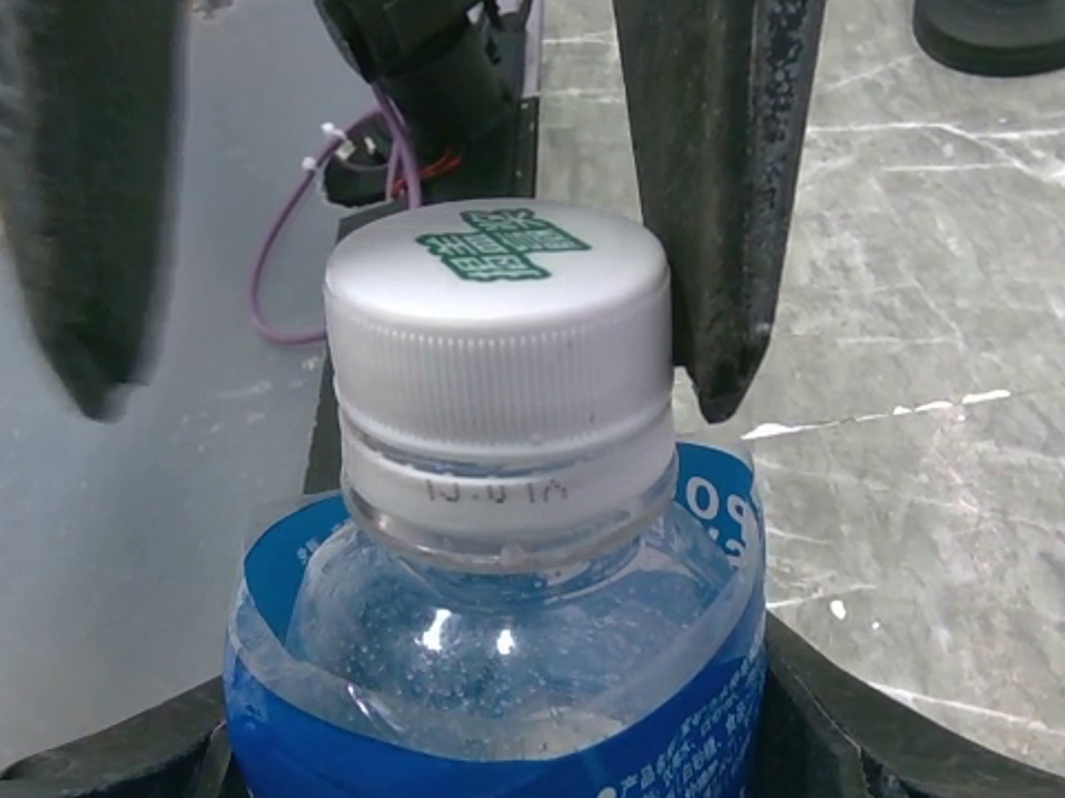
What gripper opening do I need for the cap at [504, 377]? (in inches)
Close to 1.1 inches.
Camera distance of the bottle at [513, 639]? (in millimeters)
77 millimeters or so.
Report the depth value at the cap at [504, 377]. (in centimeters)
About 6.5 centimeters.
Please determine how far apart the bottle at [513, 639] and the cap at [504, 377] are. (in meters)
I get 0.024 meters.
